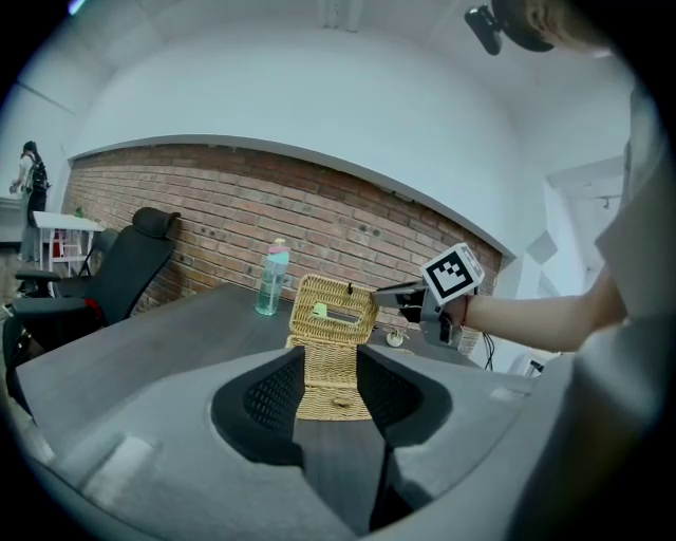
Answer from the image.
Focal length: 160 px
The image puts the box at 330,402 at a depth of 8 inches.
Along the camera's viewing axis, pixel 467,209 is 27 inches out.
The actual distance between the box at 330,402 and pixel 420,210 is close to 37 inches.
